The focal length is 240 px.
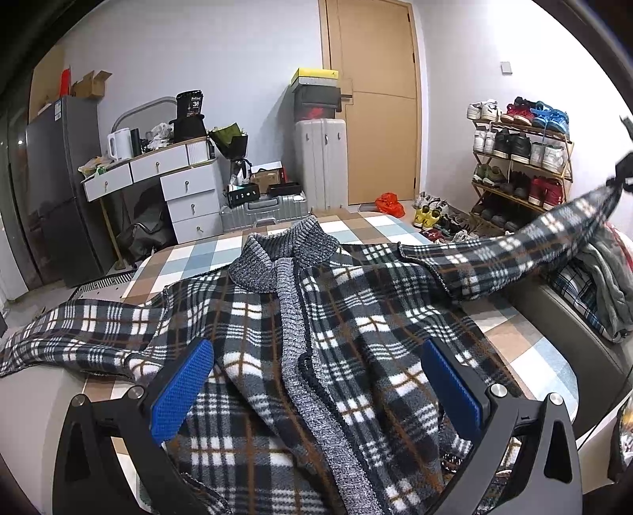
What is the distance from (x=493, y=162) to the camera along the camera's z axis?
115.0 centimetres

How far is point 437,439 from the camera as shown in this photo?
0.489 feet

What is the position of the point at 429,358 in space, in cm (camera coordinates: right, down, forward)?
(5.2, 4.0, 9.7)

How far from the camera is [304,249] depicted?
418mm

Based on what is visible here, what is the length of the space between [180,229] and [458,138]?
2.099 meters

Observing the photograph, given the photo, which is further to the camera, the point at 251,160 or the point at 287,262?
the point at 251,160

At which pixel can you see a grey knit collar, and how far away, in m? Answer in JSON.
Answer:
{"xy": [285, 254], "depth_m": 0.416}

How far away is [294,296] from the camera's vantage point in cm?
31.0

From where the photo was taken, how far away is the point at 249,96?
4.431 feet

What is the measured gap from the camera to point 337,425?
160 millimetres

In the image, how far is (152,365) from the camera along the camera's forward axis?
0.638ft

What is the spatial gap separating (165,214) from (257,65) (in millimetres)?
1216

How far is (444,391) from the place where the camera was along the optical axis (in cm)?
8.0

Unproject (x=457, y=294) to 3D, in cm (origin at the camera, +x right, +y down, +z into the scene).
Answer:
(19.6, 3.5, 29.5)

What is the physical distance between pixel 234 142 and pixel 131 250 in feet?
3.255

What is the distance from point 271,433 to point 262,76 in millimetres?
1890

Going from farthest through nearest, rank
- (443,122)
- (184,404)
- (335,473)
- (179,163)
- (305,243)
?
(443,122), (179,163), (305,243), (335,473), (184,404)

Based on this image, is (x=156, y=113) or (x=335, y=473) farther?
(x=156, y=113)

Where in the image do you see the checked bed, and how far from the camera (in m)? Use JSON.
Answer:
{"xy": [198, 258], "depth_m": 0.469}
